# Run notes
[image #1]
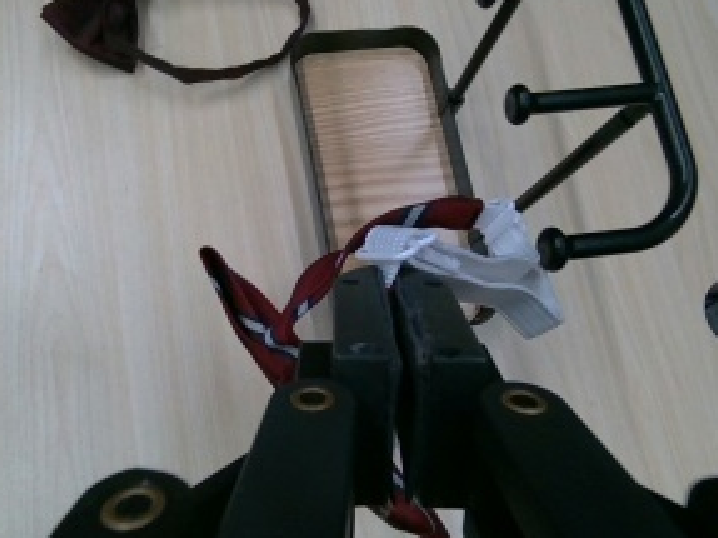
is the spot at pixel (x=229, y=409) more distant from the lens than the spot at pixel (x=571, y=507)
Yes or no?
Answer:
Yes
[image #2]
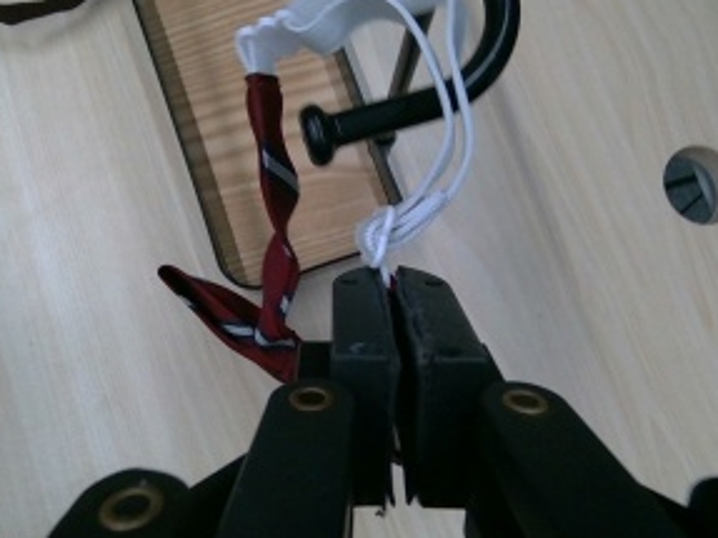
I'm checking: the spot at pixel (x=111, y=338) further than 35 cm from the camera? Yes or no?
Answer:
No
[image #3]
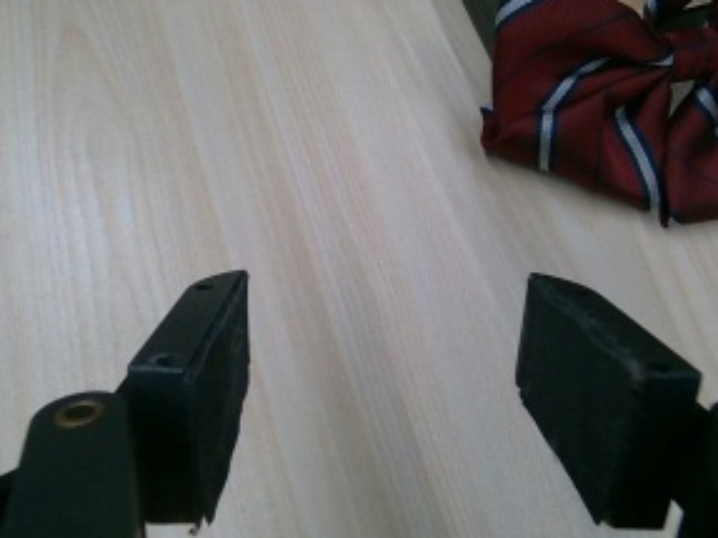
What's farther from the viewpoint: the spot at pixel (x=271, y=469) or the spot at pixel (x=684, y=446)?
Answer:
spot at pixel (x=271, y=469)
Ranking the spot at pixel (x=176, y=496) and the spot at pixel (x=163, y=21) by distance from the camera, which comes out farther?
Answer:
spot at pixel (x=163, y=21)
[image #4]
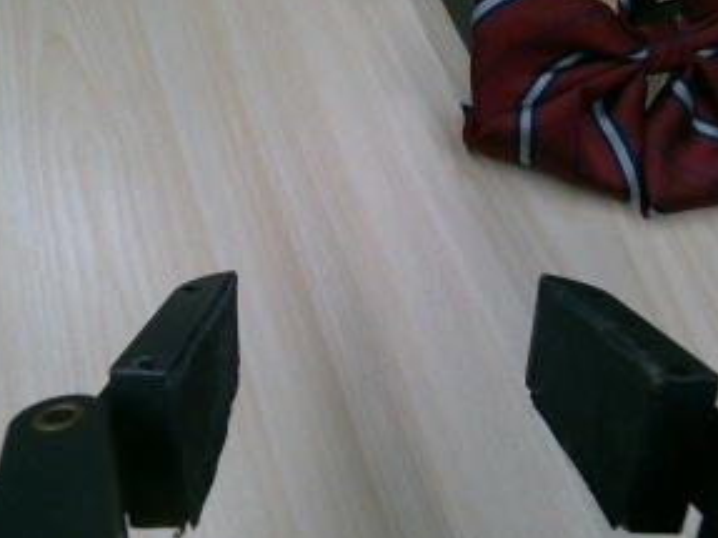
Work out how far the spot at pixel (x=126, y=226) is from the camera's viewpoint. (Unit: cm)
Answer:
19.2
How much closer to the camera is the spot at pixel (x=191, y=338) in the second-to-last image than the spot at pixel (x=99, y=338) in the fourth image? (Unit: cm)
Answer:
10.2
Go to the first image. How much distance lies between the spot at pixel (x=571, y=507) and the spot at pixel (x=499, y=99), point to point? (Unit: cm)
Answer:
37.5
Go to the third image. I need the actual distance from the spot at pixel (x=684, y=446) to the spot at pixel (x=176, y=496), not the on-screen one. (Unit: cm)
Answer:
6.8
